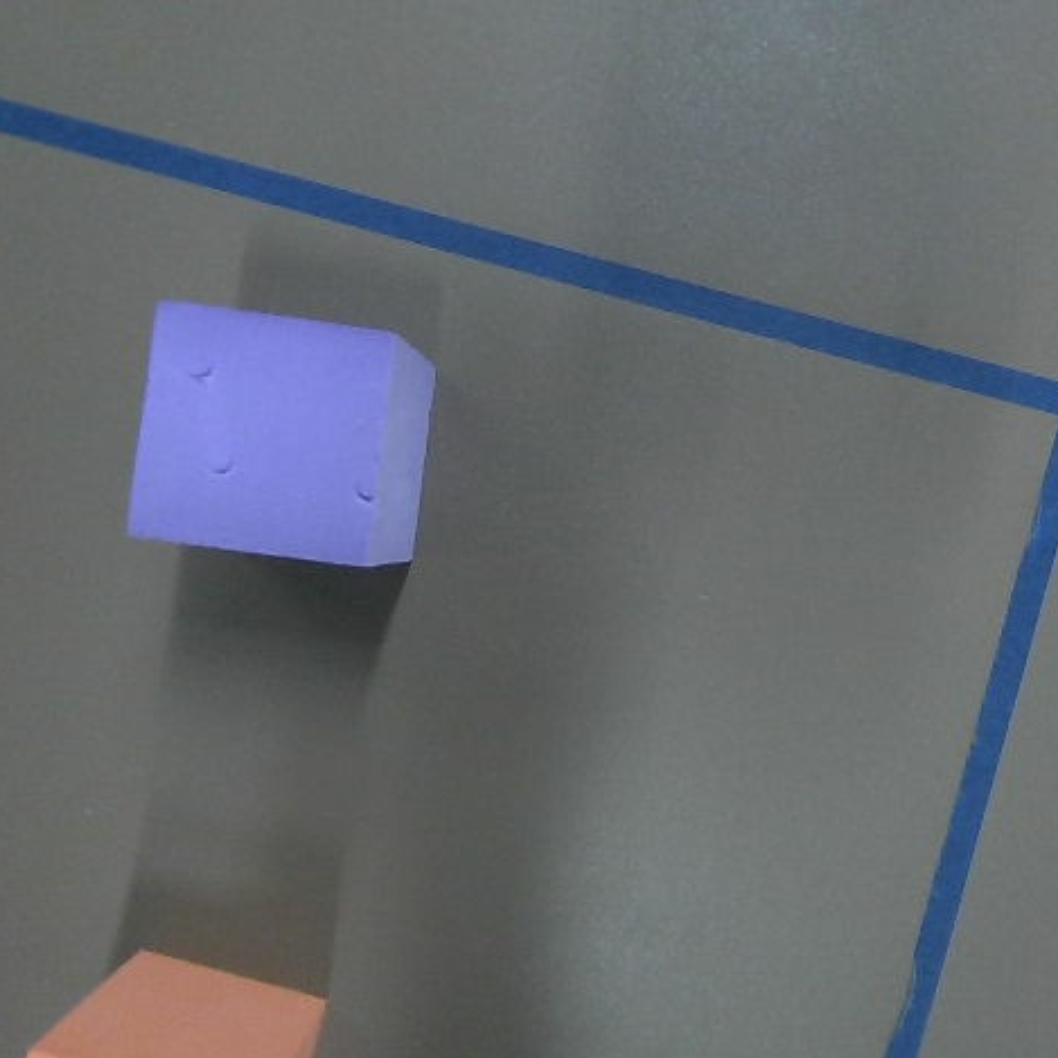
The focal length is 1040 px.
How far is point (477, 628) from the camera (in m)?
0.325
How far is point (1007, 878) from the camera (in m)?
0.329
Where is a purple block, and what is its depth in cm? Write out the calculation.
Location: (285, 427)
Endpoints: (267, 554), (298, 320)
Apparent span = √((298 - 267)² + (554 - 320)²) = 236 px
Actual span ≈ 6.0 cm
Depth = focal length × actual span / apparent span = 1040 × 6.0 / 236 = 26.4 cm
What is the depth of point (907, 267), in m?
0.324
